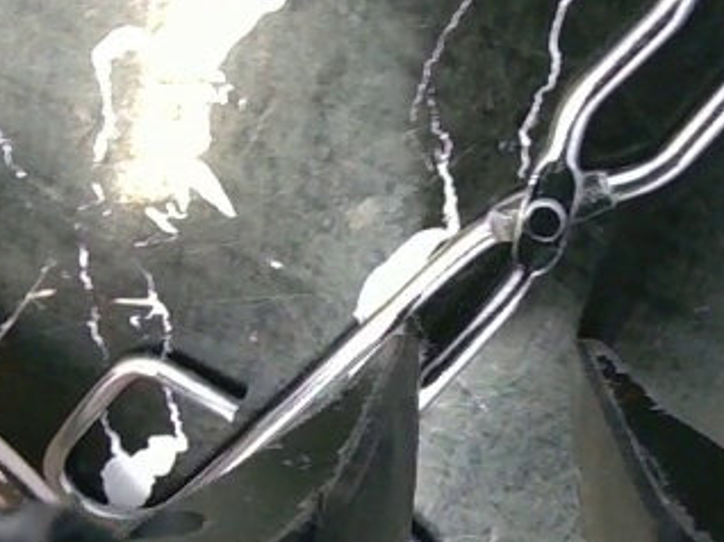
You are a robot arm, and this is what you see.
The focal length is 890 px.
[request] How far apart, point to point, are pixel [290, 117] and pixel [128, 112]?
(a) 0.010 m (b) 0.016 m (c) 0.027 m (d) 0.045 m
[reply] c
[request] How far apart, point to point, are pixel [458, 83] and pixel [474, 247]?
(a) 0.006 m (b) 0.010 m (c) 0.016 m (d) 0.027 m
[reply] d
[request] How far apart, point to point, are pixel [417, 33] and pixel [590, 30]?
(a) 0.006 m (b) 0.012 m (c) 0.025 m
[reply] c
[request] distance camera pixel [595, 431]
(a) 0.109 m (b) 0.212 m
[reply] a
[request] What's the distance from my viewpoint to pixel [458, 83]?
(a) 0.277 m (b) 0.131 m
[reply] b
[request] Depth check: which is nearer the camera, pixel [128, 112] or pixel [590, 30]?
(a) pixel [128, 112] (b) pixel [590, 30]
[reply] b
